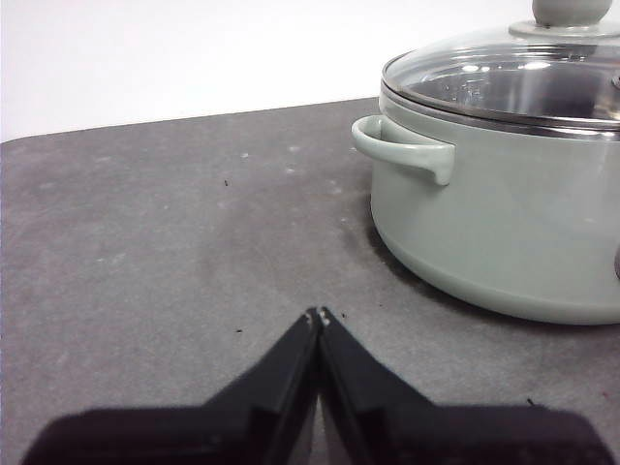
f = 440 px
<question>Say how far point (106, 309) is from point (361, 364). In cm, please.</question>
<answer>28.8 cm</answer>
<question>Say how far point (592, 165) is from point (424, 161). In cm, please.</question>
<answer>8.0 cm</answer>
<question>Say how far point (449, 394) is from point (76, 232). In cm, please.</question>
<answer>36.5 cm</answer>
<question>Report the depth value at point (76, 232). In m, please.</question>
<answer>0.426 m</answer>
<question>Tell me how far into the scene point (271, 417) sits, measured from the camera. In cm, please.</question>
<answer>6.9 cm</answer>
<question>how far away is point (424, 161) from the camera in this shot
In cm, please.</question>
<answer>24.6 cm</answer>
